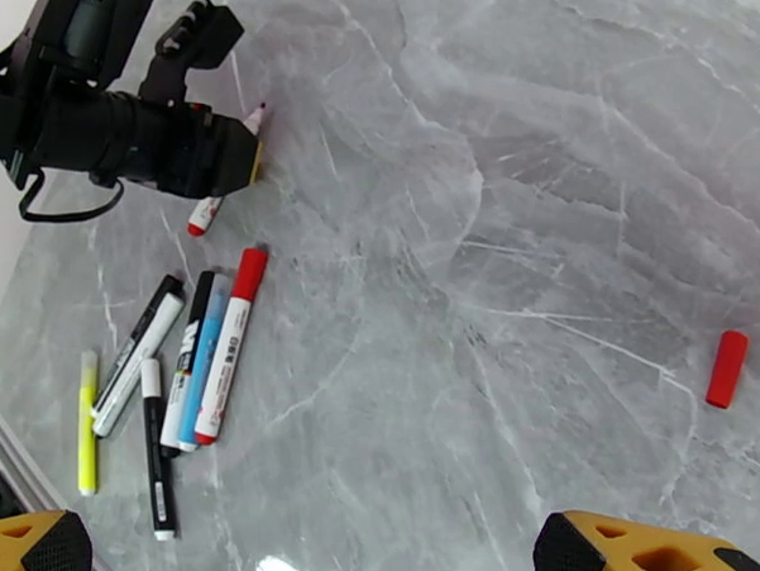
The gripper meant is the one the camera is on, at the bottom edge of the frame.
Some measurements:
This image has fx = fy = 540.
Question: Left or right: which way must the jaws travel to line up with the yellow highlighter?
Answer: Easy: left.

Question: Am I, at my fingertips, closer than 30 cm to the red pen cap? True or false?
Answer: true

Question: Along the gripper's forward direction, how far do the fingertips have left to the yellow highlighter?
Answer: Around 27.1 cm forward.

